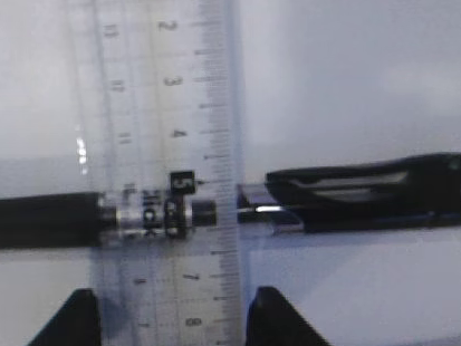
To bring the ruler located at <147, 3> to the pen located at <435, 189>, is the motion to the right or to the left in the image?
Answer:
right
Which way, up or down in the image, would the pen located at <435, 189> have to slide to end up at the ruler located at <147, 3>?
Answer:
up
